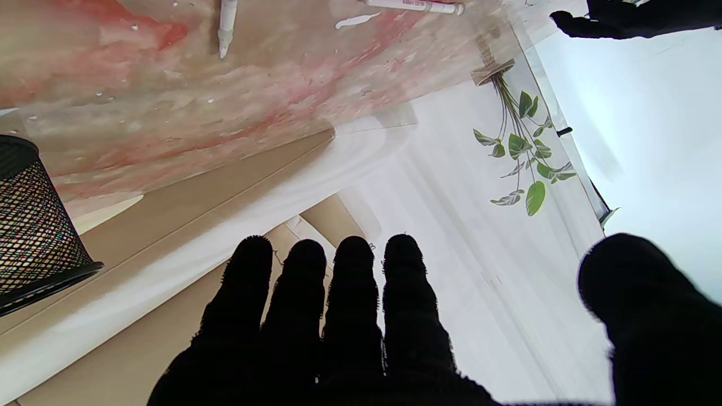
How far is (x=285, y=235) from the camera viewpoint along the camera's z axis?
0.552 m

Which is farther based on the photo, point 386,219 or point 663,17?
point 386,219

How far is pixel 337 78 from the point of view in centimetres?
36.9

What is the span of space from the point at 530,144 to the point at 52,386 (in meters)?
1.165

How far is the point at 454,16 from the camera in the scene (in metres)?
0.342

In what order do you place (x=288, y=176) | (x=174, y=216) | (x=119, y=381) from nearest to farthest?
(x=119, y=381)
(x=174, y=216)
(x=288, y=176)

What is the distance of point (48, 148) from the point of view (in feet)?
0.740

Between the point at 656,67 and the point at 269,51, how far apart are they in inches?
49.19

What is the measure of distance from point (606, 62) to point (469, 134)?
55.7 centimetres

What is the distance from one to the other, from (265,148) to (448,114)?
521 millimetres

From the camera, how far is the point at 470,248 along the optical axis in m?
0.753

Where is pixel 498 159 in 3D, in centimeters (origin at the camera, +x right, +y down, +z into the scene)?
(42.5, -12.2, 88.5)

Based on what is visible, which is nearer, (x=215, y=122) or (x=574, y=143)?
(x=215, y=122)

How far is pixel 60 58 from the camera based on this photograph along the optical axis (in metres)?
0.153

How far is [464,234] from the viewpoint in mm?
756

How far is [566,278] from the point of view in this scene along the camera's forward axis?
2.947 feet

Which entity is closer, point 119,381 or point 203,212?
point 119,381

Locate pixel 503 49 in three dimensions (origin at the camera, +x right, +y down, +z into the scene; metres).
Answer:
(0.328, -0.325, 0.655)

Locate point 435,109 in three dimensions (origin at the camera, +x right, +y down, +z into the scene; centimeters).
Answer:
(22.3, -24.4, 81.5)

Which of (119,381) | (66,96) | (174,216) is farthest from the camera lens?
(174,216)

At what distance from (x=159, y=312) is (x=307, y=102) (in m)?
0.363

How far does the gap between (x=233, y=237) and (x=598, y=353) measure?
1.061m

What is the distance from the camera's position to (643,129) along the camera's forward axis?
101.2cm
